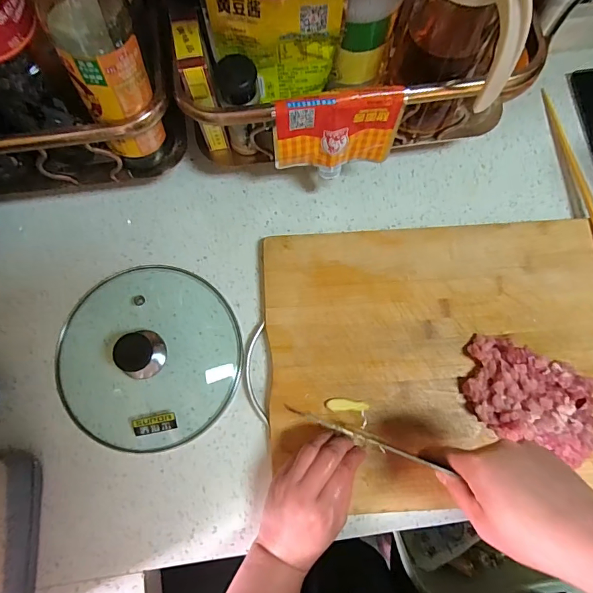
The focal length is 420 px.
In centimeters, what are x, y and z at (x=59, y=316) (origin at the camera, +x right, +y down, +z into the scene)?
(-27.1, 2.3, 47.9)

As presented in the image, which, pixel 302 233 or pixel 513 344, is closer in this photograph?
pixel 513 344

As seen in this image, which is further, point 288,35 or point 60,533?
point 60,533

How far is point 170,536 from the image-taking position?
1.422ft

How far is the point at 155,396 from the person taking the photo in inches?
18.15

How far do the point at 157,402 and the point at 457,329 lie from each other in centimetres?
34.0

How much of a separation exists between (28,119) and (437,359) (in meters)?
0.47

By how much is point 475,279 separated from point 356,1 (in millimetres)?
299

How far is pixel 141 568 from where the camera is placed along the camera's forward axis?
428 millimetres

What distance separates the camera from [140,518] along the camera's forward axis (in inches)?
17.22

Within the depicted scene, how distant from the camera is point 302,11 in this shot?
349 millimetres

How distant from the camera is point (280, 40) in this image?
37.4 cm

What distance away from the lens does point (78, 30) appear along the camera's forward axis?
0.992 feet

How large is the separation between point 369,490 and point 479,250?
0.943 feet

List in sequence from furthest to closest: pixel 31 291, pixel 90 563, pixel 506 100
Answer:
pixel 506 100 → pixel 31 291 → pixel 90 563

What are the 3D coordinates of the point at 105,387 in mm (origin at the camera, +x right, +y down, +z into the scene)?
(-210, 100, 461)

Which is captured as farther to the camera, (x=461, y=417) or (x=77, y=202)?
(x=77, y=202)

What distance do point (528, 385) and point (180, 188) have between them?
442 mm

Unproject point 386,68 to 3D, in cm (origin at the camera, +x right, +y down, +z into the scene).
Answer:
(9.7, -24.8, 45.4)

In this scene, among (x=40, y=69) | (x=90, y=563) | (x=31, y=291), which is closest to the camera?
(x=40, y=69)

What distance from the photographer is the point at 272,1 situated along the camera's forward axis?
344 millimetres

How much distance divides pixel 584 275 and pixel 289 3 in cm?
41.6

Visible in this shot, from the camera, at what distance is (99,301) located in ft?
1.59
